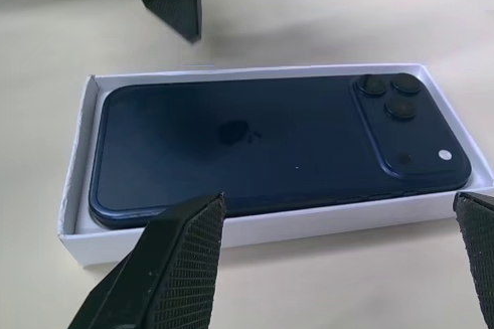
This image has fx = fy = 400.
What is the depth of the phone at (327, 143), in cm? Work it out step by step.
Actual size: about 15.5 cm
Edges: (95, 159), (454, 135)
Size in the image = sqrt((454 - 95)^2 + (159 - 135)^2) = 360 px
Distance from the camera = focal length * actual size / size in the image = 400 * 15.5 / 360 = 17.2 cm
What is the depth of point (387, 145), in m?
0.174
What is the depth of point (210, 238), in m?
0.088
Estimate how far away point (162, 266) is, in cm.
6.6
